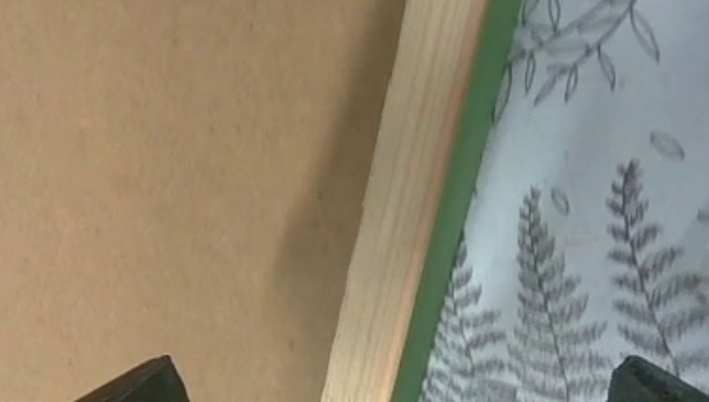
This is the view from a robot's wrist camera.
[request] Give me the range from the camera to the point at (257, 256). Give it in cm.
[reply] 18.1
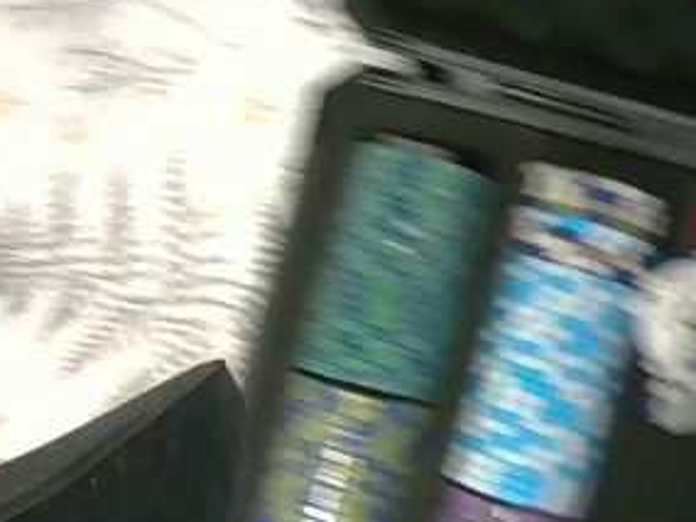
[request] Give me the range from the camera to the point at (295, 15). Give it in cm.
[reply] 38.1
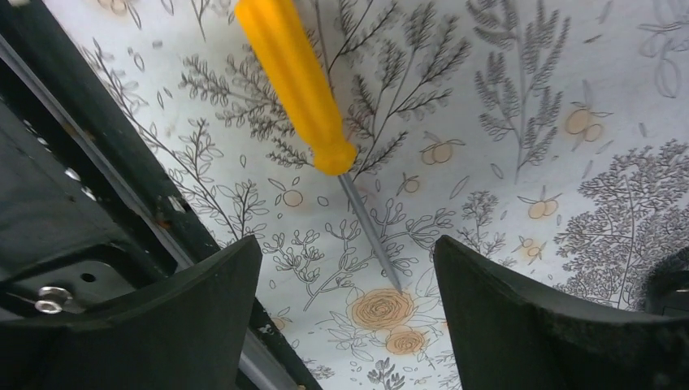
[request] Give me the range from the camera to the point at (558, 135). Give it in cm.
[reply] 15.4
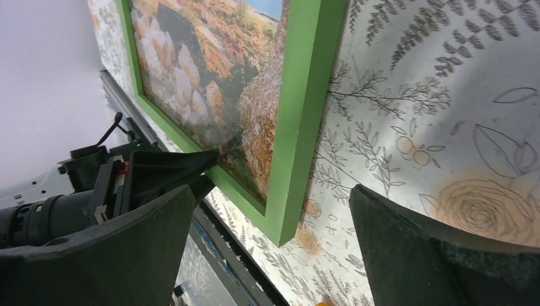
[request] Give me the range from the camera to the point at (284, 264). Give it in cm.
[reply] 29.0
